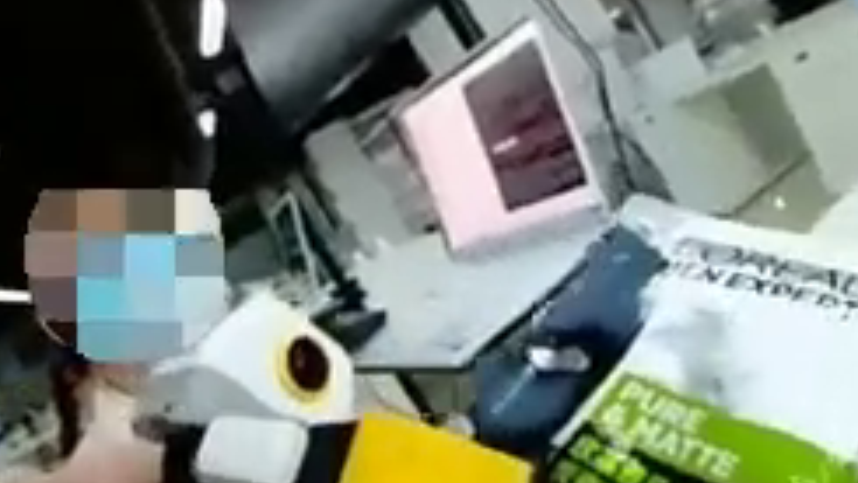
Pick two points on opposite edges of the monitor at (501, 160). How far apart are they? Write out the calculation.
True span ≈ 22.0 cm
Endpoints: (464, 66), (529, 232)
Span in pixels = sqrt((529 - 464)^2 + (232 - 66)^2) = 178 px
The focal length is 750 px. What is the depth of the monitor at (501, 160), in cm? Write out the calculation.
Distance = focal length * true span / span in pixels = 750 * 22.0 / 178 = 92.7 cm
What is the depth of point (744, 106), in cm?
389.6
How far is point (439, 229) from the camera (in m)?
1.068
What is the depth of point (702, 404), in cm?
16.6
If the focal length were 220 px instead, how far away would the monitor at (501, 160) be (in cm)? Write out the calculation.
Distance = focal length * true span / span in pixels = 220 * 22.0 / 178 = 27.2 cm
